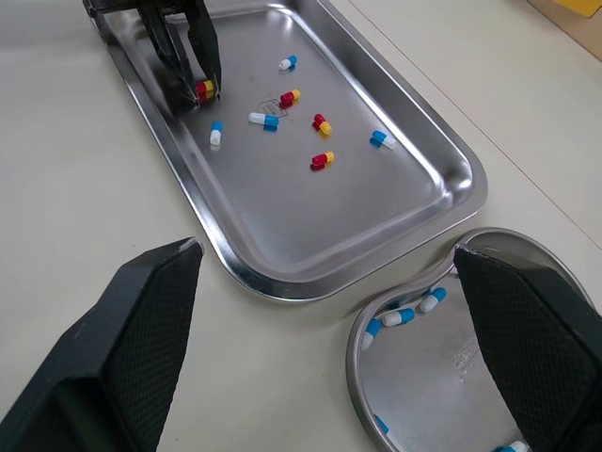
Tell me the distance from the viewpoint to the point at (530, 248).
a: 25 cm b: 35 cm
a: 25 cm
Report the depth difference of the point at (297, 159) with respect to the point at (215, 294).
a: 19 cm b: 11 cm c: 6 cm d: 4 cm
c: 6 cm
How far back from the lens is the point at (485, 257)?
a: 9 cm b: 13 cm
a: 9 cm
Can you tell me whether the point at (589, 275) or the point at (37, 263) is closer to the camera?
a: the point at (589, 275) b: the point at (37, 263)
b: the point at (37, 263)
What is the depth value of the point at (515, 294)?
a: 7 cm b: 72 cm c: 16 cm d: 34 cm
a: 7 cm
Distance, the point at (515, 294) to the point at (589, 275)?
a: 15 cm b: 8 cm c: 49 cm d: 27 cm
d: 27 cm
